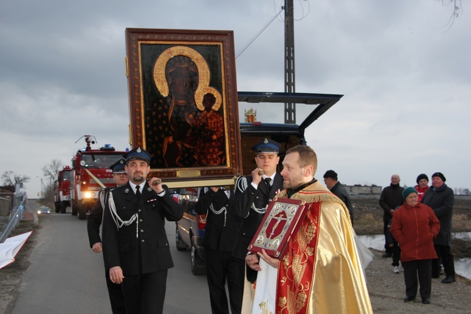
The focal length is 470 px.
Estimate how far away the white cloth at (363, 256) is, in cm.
399.3
